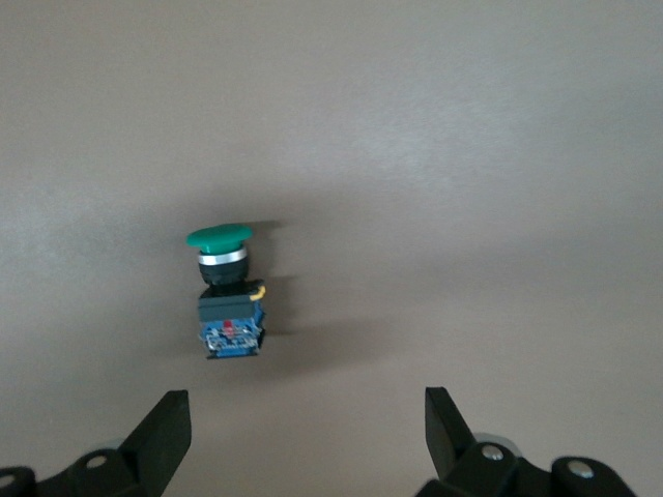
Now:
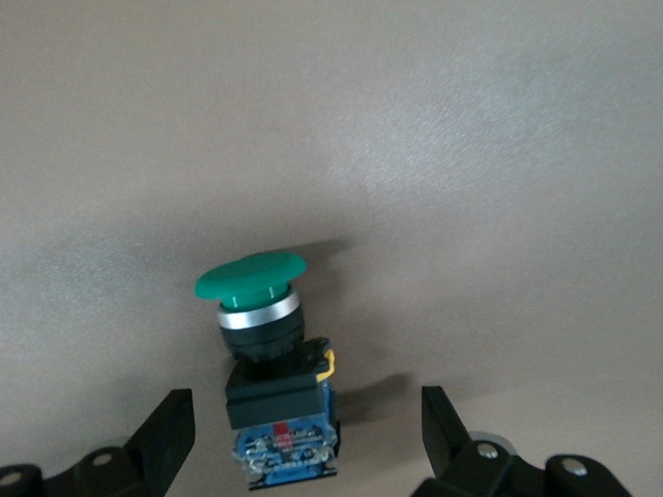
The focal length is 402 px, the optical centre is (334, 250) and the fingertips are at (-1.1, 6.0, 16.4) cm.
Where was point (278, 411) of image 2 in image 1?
[227, 314]
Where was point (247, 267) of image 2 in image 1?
[216, 231]
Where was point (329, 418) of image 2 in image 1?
[257, 323]
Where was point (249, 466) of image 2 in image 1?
[207, 345]
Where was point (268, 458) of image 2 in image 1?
[219, 341]
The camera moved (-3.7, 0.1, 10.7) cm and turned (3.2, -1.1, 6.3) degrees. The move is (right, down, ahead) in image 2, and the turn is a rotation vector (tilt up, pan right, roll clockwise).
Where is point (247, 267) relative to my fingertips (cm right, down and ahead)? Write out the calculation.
Same point in image 1: (216, 231)
Lens distortion: small
Corrected for the turn = (216, 231) rotated by (-3.2, 1.1, -6.3) degrees = (224, 266)
Shift in x = 224 - 247 = -23 px
Pixels from centre = 224 - 334 = -110 px
Depth = (focal length * move right - pixels from centre * move ahead) / shift = (402 * (-3.7) - (-110) * 10.7) / (-23) = (-1487.4 - (-1177)) / (-23) = -310.4 / (-23) = 13.5 cm
Right of the camera = (x - centre x) * depth / focal length = (247 - 334) * 13.5 / 402 = -2.9 cm
Down from the camera = (y - centre y) * depth / focal length = (267 - 250) * 13.5 / 402 = 0.6 cm
Offset = (right, down, depth) - fingertips = (-2.9, 0.6, 13.5) - (-1.1, 6.0, 16.4) = (-1.8, -5.4, -2.9) cm
Would closing now pinch that exact spot? no
